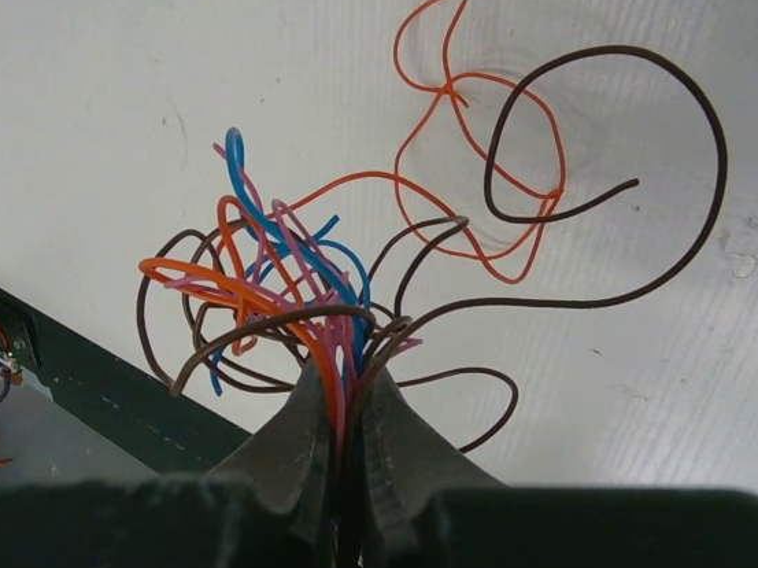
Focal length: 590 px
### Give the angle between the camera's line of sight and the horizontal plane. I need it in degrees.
49

